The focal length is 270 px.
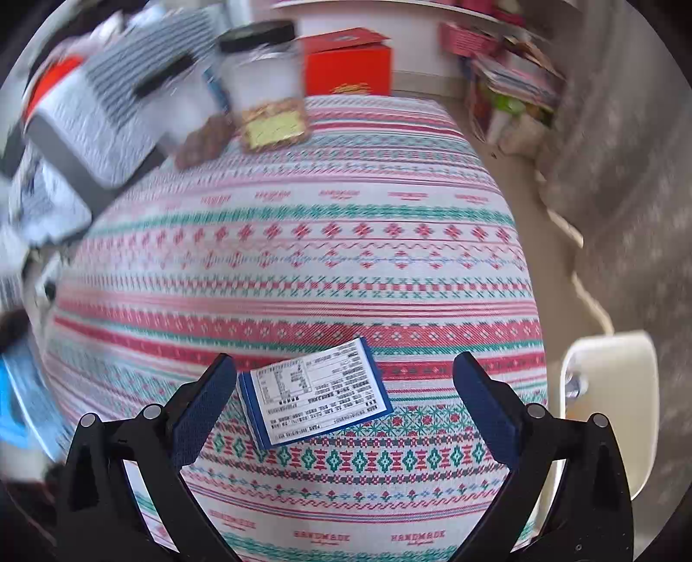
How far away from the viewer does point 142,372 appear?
0.602 feet

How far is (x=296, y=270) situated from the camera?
22.5 centimetres

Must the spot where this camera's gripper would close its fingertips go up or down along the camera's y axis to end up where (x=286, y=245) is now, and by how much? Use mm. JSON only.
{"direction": "up", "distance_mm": 70}

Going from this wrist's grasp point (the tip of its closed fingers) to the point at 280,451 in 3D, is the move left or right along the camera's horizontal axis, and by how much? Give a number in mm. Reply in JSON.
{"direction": "left", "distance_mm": 48}

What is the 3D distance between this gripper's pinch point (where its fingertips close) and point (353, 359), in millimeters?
45

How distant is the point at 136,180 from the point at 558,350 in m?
1.021

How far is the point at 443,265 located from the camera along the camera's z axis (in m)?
0.220

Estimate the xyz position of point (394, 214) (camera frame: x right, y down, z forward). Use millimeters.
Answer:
(46, -65, 249)

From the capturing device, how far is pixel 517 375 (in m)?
0.174

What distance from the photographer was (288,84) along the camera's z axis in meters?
0.229

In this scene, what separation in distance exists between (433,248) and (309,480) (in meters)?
0.213

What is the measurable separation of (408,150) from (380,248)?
153 mm

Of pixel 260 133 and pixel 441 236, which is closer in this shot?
pixel 441 236

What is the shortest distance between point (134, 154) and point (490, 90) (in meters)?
0.955

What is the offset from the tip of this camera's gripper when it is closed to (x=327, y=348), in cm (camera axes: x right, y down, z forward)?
(-1.5, 1.2, 6.4)

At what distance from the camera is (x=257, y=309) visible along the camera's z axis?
0.692ft

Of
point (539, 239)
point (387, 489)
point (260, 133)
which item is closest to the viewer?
point (387, 489)

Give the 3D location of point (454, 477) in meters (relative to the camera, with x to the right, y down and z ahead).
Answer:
(0.078, 0.142, 0.144)

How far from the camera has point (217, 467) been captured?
150mm

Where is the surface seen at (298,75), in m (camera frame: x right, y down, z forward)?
(-0.053, -0.228, 0.226)

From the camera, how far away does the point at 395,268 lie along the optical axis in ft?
0.730

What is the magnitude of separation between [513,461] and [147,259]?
339 mm

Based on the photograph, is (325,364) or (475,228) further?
(475,228)

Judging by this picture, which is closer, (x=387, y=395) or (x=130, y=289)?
(x=387, y=395)

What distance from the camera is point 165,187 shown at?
0.297 m

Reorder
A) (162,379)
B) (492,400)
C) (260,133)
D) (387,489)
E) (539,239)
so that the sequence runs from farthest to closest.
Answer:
(539,239) > (260,133) > (162,379) > (387,489) > (492,400)

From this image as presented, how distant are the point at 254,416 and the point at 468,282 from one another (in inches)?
7.77
